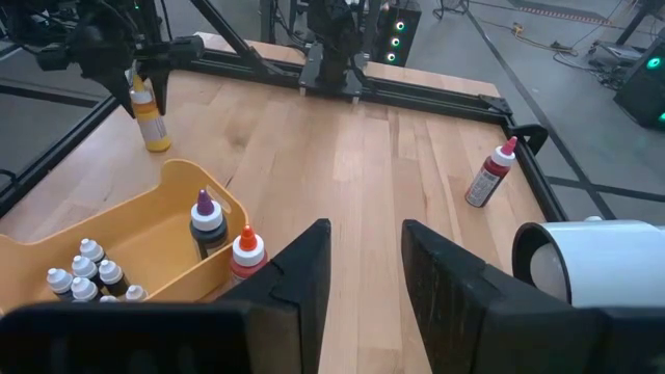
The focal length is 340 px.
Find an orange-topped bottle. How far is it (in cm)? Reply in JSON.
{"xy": [250, 255], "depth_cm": 28.9}
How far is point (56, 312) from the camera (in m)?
0.036
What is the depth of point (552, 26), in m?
3.893
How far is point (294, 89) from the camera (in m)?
0.686
